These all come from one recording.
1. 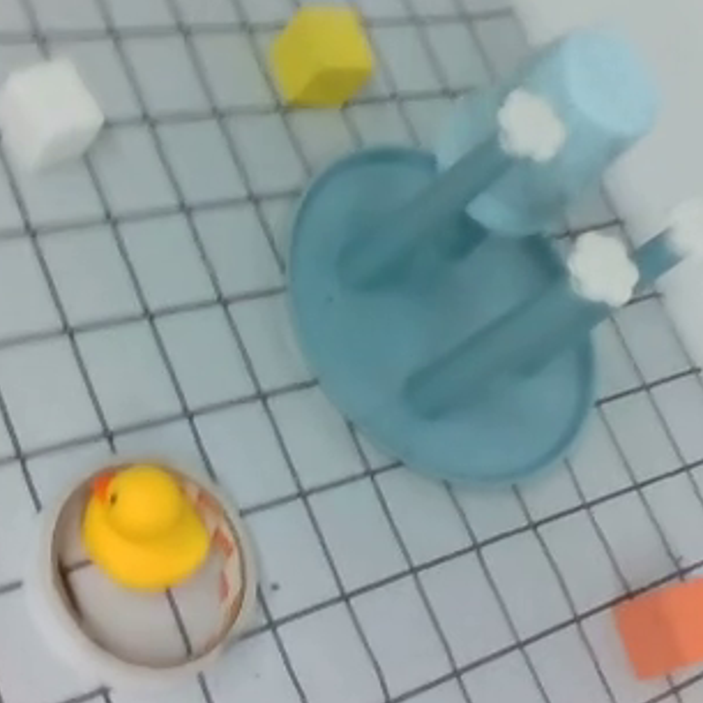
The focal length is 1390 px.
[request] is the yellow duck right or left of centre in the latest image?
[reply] left
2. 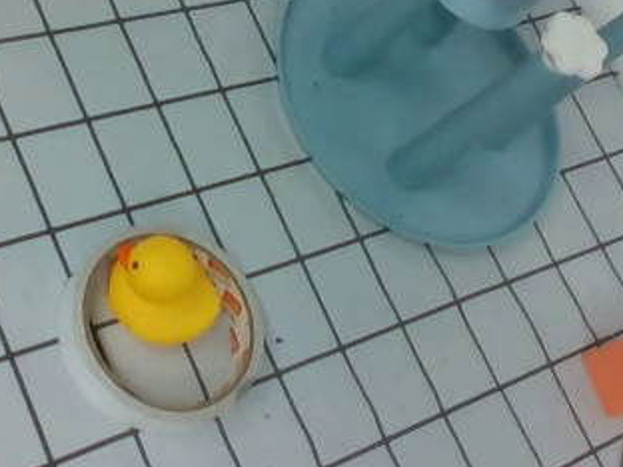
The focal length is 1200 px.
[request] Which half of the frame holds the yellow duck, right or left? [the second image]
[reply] left
